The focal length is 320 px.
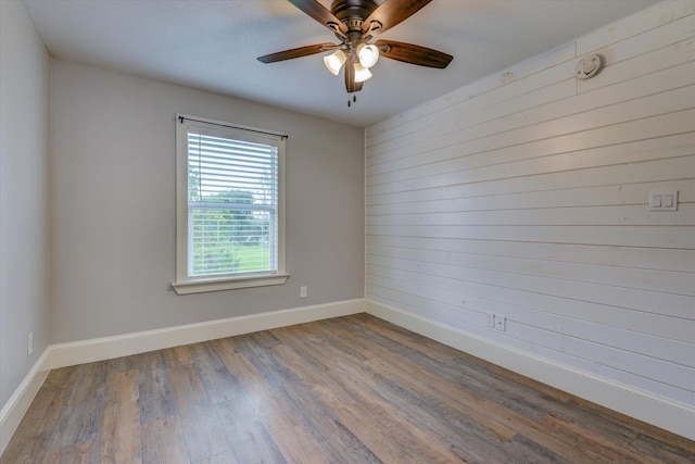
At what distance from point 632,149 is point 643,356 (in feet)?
4.05

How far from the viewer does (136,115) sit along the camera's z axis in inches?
108

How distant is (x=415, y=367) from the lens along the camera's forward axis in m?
2.53

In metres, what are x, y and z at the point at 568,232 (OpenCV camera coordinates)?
(1.53, 0.00, 2.18)

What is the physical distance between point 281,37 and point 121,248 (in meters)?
2.16

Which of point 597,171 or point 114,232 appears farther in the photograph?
point 114,232

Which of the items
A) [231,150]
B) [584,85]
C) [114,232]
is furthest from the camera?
[231,150]

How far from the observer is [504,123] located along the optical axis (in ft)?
8.40

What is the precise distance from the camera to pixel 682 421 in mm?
1708

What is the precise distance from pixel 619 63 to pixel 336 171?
269cm

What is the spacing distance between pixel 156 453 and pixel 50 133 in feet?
8.10

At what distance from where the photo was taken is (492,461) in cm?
153

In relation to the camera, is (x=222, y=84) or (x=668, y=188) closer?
(x=668, y=188)

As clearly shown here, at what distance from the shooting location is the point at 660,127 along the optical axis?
1801 millimetres

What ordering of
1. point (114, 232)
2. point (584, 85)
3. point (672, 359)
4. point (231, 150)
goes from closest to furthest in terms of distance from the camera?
point (672, 359), point (584, 85), point (114, 232), point (231, 150)

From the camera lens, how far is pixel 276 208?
347 centimetres

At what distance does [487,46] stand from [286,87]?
1699 mm

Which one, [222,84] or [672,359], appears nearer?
[672,359]

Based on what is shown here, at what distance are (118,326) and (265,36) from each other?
2.61m

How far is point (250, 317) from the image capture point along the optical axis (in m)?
3.31

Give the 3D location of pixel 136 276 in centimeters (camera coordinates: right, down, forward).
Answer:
(-185, 39, 276)

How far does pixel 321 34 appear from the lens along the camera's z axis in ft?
7.00

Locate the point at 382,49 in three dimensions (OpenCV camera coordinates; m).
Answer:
(0.20, -1.06, 1.83)
